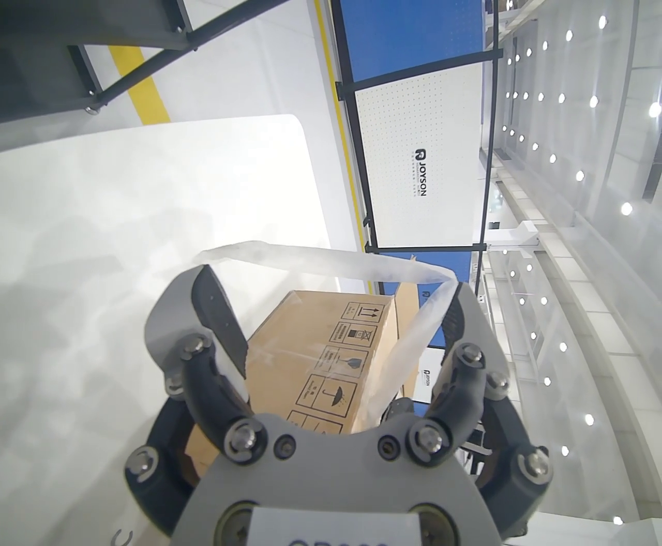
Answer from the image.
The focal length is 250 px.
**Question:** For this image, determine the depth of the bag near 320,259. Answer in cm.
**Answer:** Looks like 14.7 cm.

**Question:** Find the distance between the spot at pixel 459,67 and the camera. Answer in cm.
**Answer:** It's about 164.9 cm away.

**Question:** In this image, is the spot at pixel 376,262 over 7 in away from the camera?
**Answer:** No.

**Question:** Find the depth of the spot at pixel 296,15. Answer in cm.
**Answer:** 138.1 cm, roughly.

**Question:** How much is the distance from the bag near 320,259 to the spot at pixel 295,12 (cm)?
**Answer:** Best guess: 197.2 cm.

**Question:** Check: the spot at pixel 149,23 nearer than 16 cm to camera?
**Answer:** No.

